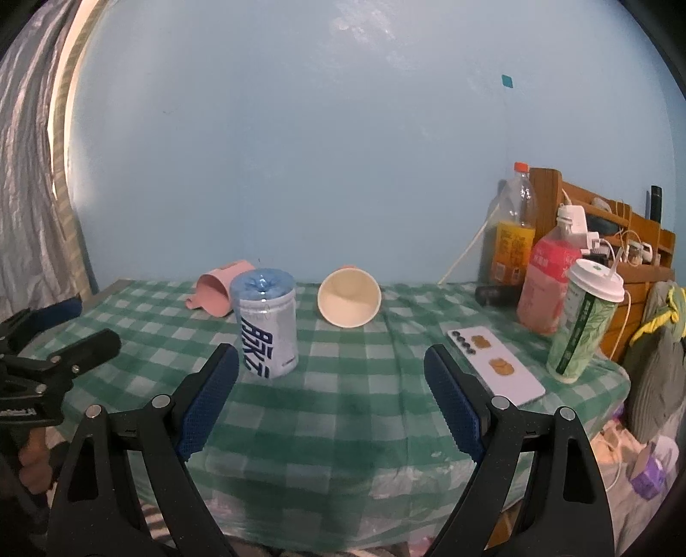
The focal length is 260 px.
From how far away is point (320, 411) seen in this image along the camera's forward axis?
23.4cm

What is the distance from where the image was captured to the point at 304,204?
1.593 feet

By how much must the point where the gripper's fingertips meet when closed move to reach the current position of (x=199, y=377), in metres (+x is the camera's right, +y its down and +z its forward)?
(-0.049, -0.001, -0.048)

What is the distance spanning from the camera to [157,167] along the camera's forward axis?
450 millimetres

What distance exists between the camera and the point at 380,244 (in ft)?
1.68

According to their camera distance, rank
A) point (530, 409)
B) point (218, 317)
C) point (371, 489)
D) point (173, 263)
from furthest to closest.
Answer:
point (173, 263)
point (218, 317)
point (530, 409)
point (371, 489)

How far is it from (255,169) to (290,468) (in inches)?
18.76

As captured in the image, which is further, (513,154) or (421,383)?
(513,154)

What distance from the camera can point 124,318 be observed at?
364 mm

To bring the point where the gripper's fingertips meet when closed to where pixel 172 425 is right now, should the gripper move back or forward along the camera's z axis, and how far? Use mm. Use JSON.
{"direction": "back", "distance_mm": 69}

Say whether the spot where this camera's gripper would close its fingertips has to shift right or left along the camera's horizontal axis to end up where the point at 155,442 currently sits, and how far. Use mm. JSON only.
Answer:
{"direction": "left", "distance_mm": 49}

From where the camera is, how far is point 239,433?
20.0cm

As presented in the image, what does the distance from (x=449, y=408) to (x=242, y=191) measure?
1.641 ft

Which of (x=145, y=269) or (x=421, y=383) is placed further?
(x=145, y=269)

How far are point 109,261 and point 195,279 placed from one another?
0.997 ft

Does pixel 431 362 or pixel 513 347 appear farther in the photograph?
pixel 513 347

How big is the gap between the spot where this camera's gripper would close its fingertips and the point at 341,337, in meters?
0.23

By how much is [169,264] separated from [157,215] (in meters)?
0.12

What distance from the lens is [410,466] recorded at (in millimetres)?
168

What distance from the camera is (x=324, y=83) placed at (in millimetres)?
398

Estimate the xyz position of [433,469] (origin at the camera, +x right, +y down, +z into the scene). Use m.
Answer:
(0.082, 0.157, 0.164)

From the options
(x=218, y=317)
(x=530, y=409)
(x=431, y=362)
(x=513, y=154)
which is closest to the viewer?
(x=431, y=362)

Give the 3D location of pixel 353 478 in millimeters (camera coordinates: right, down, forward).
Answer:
(15, 157, 164)

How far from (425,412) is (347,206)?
37.9 cm

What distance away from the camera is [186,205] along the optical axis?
1.582 feet

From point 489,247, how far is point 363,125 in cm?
36.4

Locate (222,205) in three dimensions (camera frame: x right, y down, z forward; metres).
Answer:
(-0.223, -0.146, 0.484)
